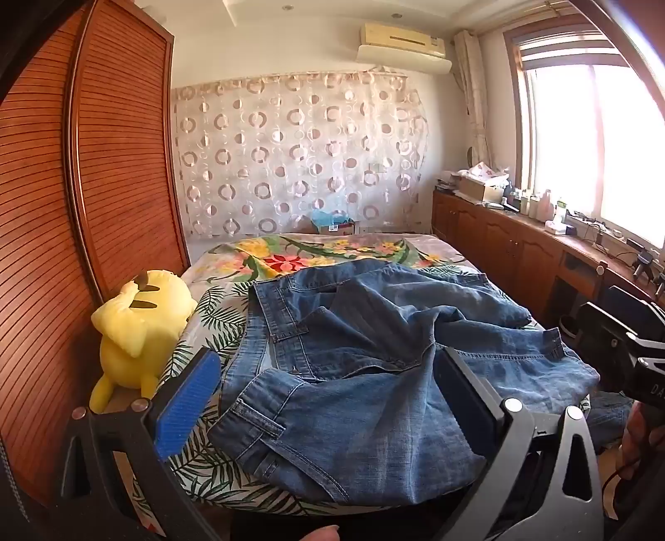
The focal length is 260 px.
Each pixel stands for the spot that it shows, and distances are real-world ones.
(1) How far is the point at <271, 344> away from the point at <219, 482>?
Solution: 0.23 m
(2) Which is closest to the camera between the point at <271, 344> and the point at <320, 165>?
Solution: The point at <271, 344>
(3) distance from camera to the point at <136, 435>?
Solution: 0.05 m
